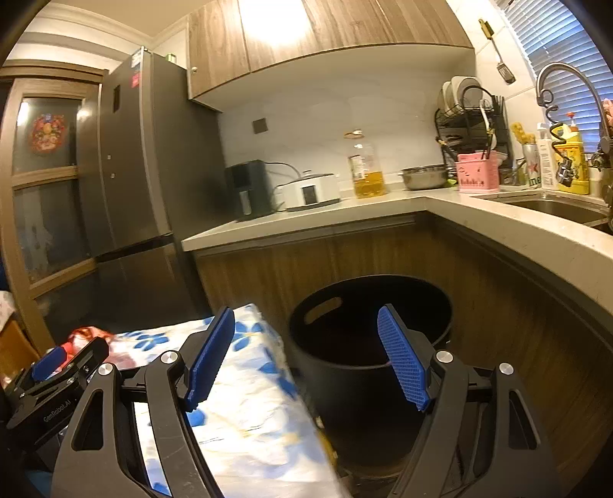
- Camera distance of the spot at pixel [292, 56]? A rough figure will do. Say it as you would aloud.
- eighty-two centimetres
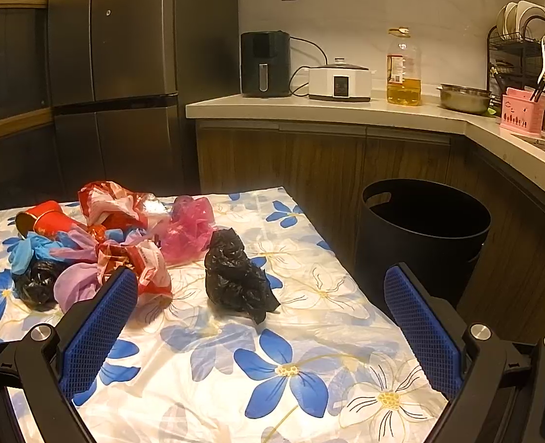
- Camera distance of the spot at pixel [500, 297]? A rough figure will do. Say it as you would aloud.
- fifty-four centimetres
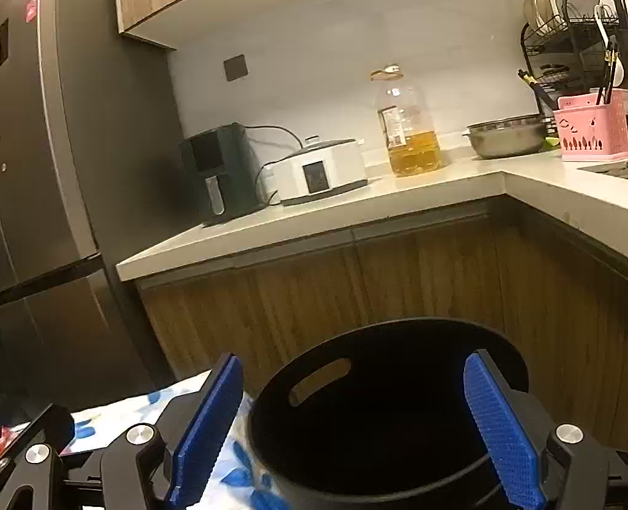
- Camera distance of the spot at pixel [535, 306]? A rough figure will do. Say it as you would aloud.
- sixty-eight centimetres
